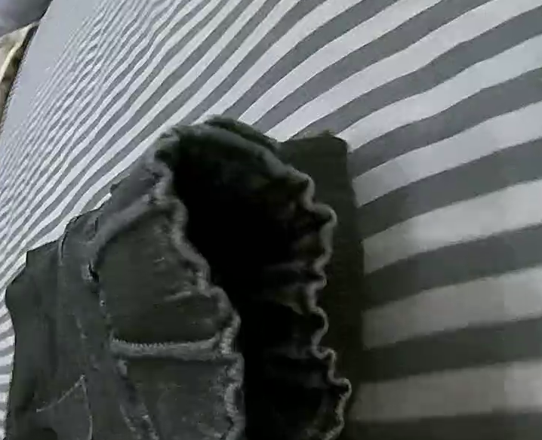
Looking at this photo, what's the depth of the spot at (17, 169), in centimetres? 52.7 cm
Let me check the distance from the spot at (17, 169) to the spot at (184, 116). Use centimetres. 42.8 cm
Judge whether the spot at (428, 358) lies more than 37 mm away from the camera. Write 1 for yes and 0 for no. 1
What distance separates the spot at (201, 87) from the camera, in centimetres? 19.8 cm
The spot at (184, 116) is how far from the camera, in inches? 7.9 in
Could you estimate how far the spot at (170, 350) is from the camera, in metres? 0.081 m
